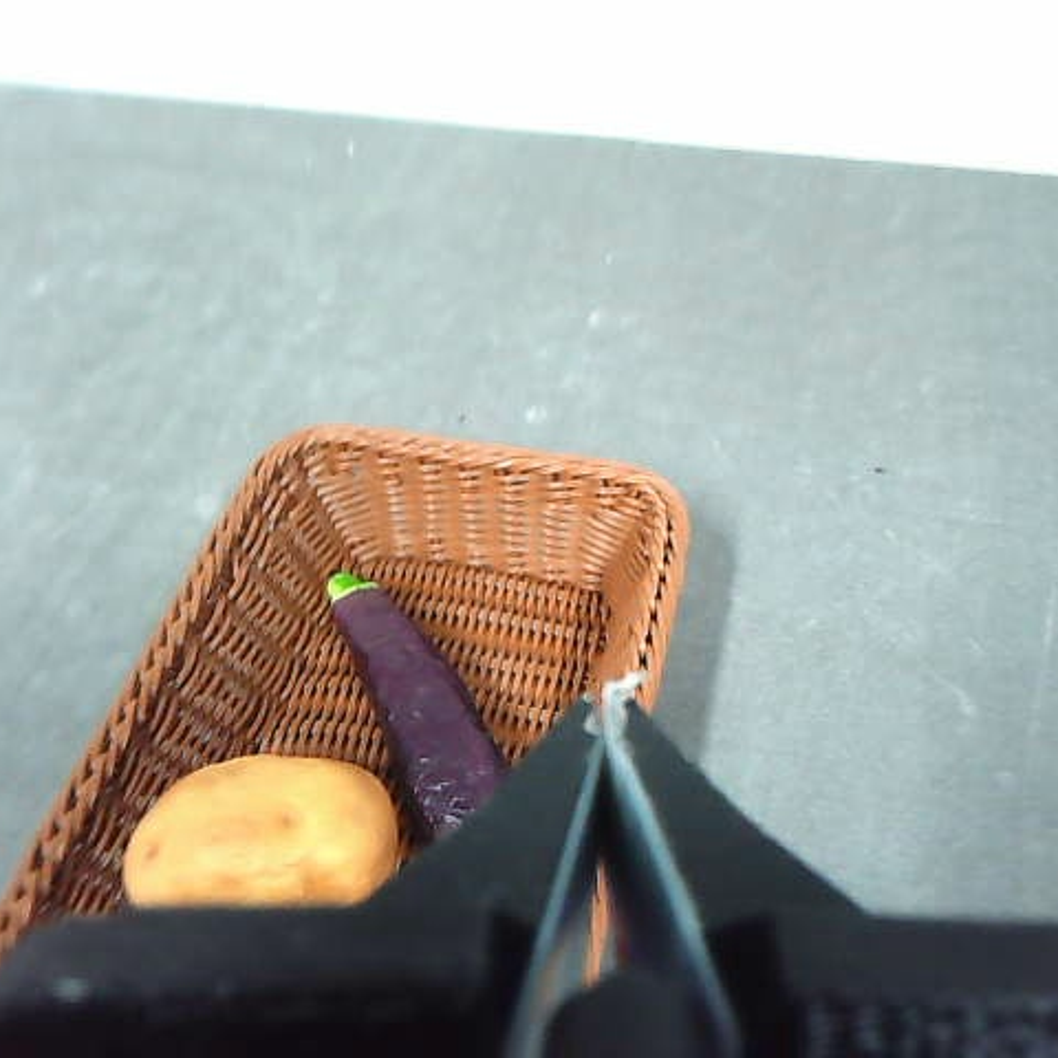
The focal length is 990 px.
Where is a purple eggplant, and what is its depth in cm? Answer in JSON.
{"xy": [417, 702], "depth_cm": 37.5}
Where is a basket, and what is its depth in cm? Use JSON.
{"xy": [492, 519], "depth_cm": 44.7}
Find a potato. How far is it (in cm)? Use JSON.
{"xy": [263, 829], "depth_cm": 32.4}
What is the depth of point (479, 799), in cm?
34.9
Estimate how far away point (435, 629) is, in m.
0.44
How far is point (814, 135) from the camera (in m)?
0.67
